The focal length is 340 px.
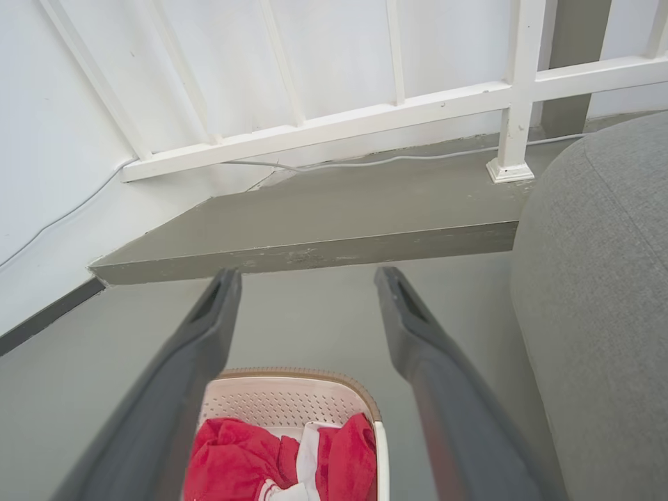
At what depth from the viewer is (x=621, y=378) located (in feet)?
0.783

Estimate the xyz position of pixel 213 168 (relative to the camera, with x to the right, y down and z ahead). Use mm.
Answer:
(-332, -230, 917)

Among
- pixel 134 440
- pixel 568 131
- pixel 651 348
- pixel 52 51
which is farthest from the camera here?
pixel 568 131

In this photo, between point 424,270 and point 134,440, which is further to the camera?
point 424,270

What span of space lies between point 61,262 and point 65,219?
0.117 meters

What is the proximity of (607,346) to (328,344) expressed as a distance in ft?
1.349

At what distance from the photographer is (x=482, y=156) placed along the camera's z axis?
2.615 feet

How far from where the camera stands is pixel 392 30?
55.9cm

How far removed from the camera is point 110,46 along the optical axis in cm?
65.1

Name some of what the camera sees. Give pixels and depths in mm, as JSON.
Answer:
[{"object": "basket", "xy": [282, 399], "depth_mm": 452}]

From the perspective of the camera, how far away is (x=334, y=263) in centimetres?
73.2

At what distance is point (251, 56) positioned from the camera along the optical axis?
812 millimetres

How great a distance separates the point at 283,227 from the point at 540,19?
1.884 feet

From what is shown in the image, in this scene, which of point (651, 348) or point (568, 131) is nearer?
point (651, 348)

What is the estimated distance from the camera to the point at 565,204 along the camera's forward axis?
333 millimetres

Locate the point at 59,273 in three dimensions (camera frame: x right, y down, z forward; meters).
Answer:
(-0.689, 0.057, 0.779)

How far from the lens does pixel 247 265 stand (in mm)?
756

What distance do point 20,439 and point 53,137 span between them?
0.614 m
